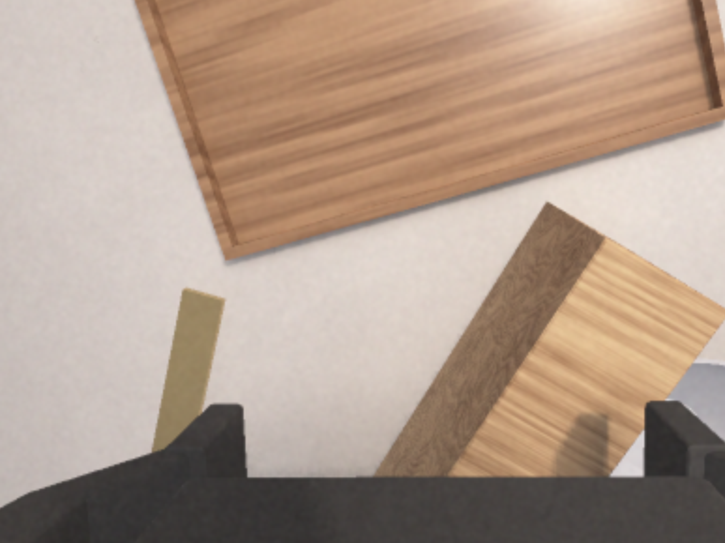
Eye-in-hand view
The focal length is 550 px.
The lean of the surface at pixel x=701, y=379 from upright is 43 deg.
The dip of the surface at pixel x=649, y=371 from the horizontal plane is 0 deg.
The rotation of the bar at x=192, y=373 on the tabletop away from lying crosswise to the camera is 76 deg.
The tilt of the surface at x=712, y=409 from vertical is 46 deg.
